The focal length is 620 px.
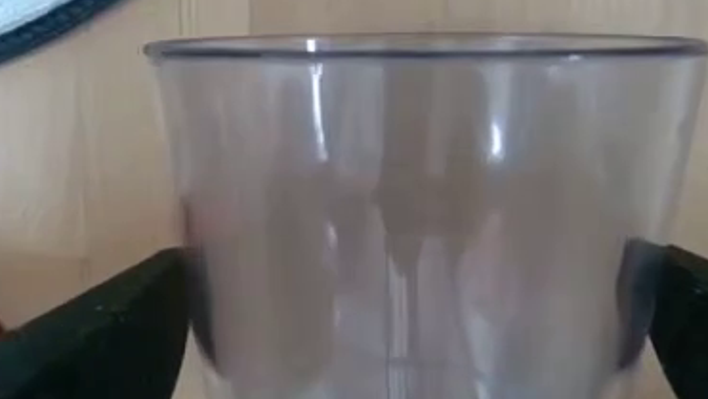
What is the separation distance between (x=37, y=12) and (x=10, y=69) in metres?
0.015

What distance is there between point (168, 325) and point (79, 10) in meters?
0.072

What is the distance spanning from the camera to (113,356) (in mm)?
79

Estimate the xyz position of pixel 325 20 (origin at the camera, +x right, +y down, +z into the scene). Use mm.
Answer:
(-6, -35, 120)

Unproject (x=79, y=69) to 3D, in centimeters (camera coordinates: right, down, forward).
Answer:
(-5.9, -2.8, 13.0)

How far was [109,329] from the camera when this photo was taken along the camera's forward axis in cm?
7.8

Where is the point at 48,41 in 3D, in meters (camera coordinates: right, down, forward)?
(-0.065, -0.034, 0.129)

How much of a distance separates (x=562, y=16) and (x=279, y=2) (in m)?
0.054

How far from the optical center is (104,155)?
0.134 m

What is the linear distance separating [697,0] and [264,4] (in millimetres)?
81

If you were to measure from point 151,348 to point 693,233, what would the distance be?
0.332ft

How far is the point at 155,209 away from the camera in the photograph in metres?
0.135

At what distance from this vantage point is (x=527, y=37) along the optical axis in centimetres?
11.2

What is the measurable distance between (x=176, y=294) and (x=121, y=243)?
48 mm

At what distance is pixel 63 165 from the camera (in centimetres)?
13.6

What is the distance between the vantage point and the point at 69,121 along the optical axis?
0.437 feet

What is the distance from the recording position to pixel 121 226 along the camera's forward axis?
0.138 meters

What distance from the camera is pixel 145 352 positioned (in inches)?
3.44
